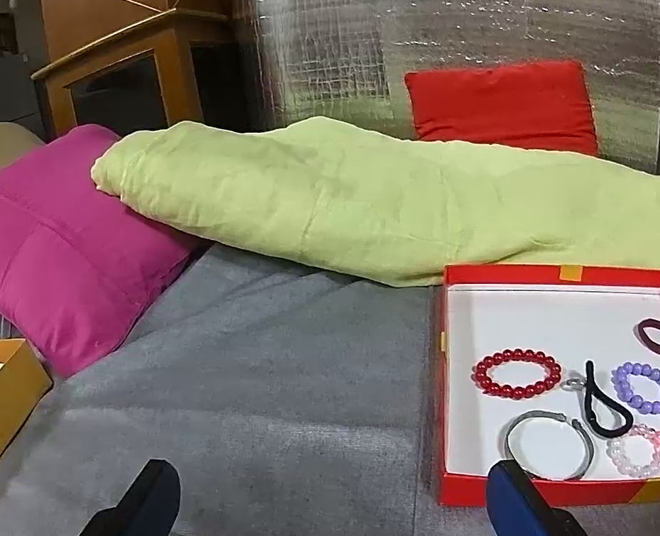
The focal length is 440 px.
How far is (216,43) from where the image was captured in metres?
0.94

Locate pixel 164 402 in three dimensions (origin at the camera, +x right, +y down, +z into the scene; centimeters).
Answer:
(-14.4, 11.2, 34.3)

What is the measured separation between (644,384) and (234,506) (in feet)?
1.07

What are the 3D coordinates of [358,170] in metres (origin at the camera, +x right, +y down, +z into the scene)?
(0.035, -0.125, 0.546)

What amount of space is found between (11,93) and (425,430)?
15.365 ft

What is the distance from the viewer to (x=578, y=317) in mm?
367

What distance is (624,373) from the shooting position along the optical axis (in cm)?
28.0

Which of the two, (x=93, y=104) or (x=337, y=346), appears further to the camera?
(x=93, y=104)

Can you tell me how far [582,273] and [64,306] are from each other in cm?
56.1

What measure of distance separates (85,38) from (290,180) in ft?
2.59

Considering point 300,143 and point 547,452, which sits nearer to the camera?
point 547,452

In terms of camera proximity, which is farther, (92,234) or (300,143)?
(300,143)

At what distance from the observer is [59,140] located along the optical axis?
61.0 centimetres

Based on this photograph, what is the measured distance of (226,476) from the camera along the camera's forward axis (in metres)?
0.27

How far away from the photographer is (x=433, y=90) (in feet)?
2.98

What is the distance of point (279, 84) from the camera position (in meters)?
1.02

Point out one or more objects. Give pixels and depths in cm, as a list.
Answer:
- pink cushion (54, 257): 44.4 cm

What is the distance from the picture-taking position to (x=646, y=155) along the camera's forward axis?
2.737 ft
